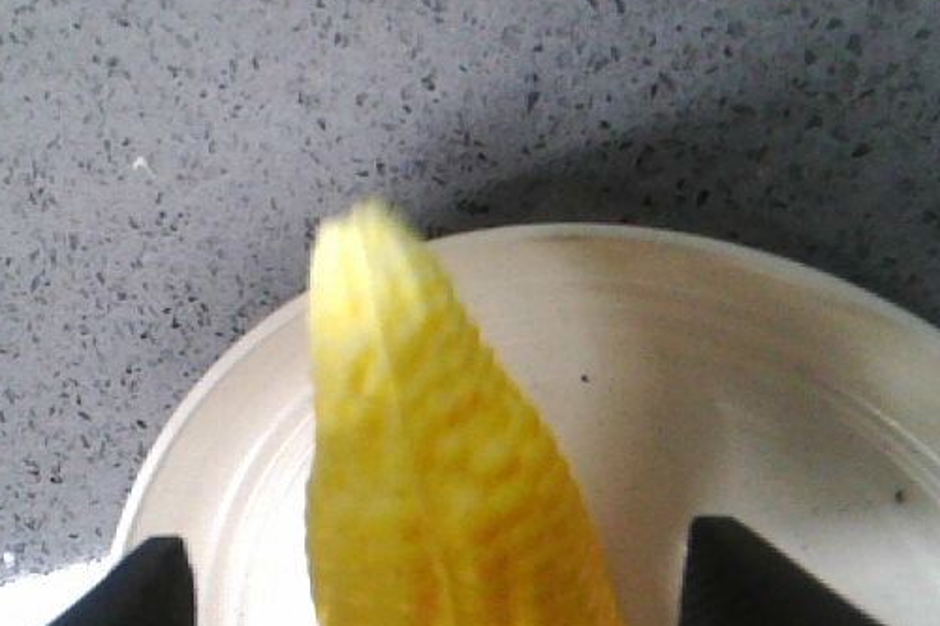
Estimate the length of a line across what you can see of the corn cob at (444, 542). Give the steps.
Real span ≈ 4.2 cm
Edges: (310, 576), (586, 507)
Span in pixels = √((586 − 310)² + (576 − 507)²) = 284 px
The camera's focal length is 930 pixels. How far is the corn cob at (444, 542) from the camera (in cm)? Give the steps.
Distance = focal length × real span / span in pixels = 930 × 4.2 / 284 = 13.8 cm
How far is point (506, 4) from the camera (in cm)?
17.1
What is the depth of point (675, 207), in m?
0.164
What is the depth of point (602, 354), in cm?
16.6
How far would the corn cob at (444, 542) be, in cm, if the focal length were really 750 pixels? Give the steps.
Distance = focal length × real span / span in pixels = 750 × 4.2 / 284 = 11.1 cm
